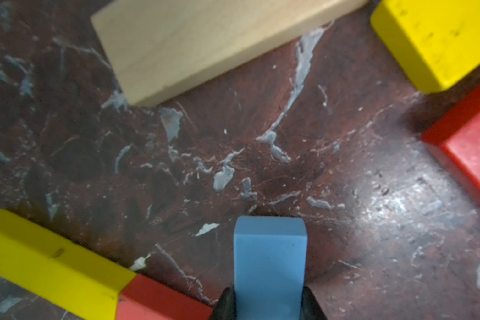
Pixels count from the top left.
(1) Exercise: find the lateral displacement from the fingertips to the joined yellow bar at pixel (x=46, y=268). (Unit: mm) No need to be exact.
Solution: 117 to the left
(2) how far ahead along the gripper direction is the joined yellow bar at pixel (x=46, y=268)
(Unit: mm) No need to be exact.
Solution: 17
